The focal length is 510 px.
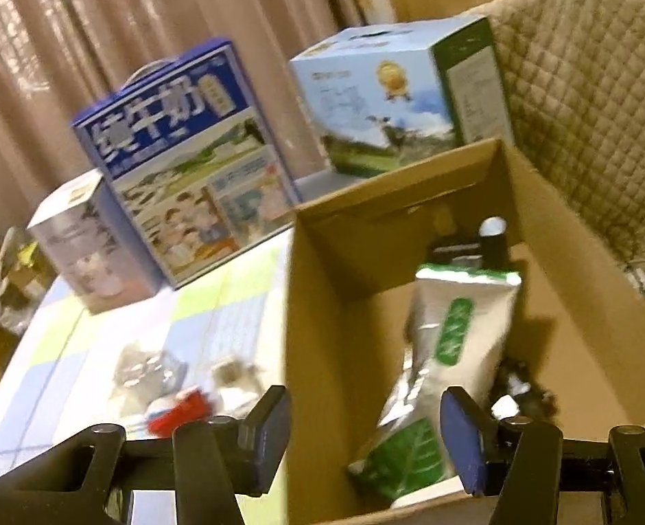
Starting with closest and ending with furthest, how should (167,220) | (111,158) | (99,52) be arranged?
(111,158) < (167,220) < (99,52)

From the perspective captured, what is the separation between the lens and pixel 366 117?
0.684 meters

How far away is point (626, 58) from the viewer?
0.682 meters

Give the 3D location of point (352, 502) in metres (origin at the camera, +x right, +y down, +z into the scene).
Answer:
(0.019, 0.166, 0.331)

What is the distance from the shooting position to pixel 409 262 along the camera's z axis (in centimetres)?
53.4

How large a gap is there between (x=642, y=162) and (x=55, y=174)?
1857mm

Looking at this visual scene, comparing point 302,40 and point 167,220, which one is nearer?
point 167,220

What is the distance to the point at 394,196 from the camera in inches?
19.26

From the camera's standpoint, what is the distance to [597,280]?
31.3cm

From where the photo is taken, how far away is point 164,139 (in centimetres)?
63.4

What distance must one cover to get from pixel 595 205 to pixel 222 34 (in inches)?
49.13

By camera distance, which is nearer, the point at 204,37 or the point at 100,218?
the point at 100,218

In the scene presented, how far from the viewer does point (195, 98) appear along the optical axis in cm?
62.3

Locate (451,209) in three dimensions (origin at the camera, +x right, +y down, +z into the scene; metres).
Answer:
(0.128, -0.052, 0.499)

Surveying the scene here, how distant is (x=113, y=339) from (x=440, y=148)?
51.8cm

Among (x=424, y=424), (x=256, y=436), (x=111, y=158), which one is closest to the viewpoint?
(x=256, y=436)

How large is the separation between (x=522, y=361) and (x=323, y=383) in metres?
0.165

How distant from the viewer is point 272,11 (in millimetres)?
1460

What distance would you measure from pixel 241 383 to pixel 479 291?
247 millimetres

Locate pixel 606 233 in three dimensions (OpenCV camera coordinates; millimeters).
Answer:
(502, -55, 816)

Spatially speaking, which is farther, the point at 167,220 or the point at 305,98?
the point at 305,98

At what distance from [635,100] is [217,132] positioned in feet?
2.173

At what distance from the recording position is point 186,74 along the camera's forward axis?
1.989 ft
